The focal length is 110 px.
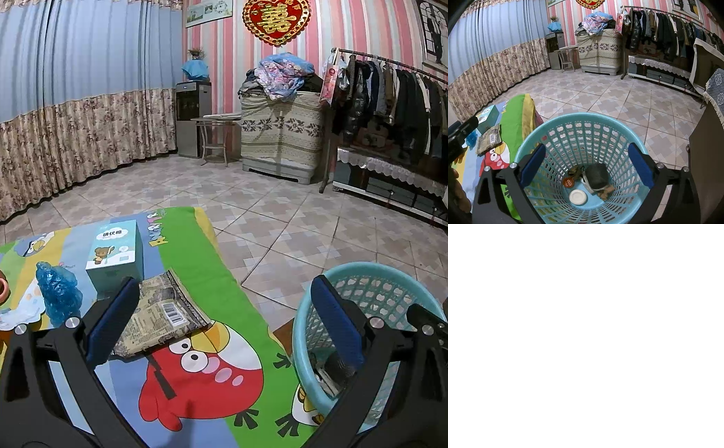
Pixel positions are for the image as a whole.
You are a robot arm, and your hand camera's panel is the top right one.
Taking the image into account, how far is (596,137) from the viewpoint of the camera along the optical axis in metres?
0.273

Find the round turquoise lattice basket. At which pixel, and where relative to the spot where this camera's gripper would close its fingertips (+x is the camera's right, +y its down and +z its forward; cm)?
(584, 119), offset (-0.5, -2.2, 12.1)

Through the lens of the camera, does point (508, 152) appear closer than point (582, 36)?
Yes

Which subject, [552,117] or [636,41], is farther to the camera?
[636,41]

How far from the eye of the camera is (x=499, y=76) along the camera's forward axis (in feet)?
5.458

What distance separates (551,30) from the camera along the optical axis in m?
1.976

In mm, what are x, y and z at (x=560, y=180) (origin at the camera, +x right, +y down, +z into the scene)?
(-89, 234, 307)

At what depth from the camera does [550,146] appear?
25.1 cm

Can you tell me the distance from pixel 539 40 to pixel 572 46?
97.4cm

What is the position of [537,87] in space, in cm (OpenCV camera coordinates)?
(-90.3, -47.9, 177.0)

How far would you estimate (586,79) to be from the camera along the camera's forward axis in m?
1.789

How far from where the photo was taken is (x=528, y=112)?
1.225ft

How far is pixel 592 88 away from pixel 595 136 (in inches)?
49.25

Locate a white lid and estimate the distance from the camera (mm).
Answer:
[578, 197], 264 mm

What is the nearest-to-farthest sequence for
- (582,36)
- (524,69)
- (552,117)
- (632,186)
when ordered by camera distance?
(632,186) < (552,117) < (582,36) < (524,69)

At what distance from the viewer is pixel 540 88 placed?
1.696 metres

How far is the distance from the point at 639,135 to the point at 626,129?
27.02 inches

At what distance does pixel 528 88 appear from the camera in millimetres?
1820

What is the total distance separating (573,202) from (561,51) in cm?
267.2

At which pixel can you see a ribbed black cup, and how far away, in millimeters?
(597, 176), 271 millimeters
